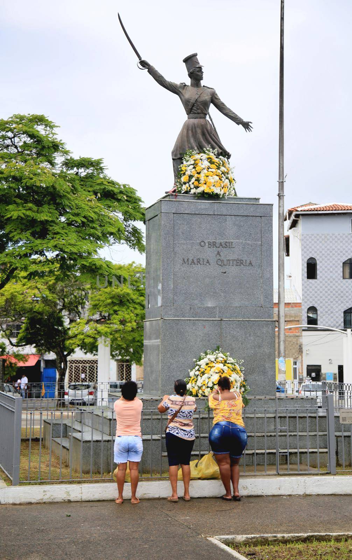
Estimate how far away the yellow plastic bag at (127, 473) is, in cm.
965.6
